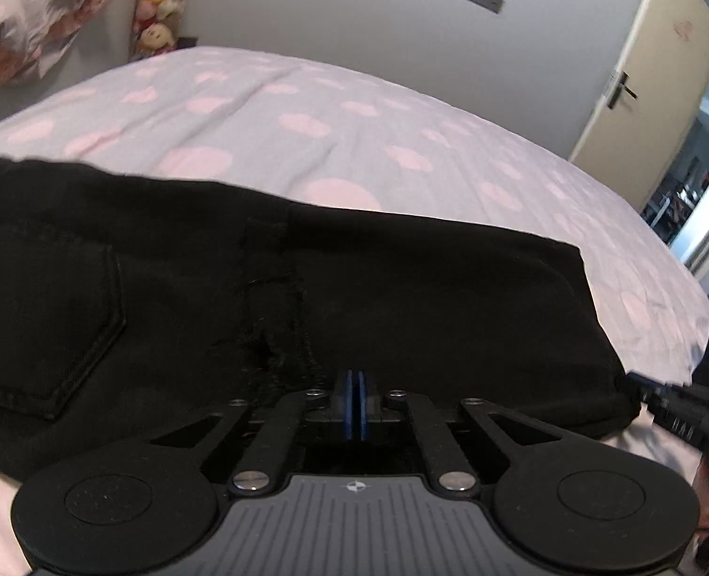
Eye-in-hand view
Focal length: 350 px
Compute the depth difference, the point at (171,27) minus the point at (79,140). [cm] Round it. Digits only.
97
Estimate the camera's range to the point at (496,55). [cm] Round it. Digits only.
140
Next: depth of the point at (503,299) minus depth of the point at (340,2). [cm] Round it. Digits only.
-107
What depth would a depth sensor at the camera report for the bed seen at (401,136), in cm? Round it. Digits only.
50
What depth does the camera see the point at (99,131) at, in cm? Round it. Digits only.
30
